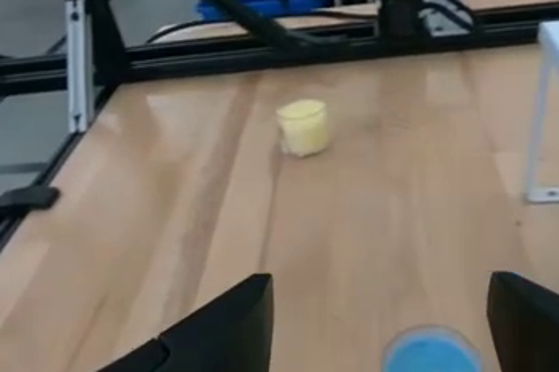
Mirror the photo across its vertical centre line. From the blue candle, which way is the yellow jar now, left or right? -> right
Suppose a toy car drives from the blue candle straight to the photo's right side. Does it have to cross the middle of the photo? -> no
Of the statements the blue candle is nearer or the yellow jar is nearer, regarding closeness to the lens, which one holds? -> the blue candle is nearer
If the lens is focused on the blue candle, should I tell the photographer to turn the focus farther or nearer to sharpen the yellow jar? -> farther
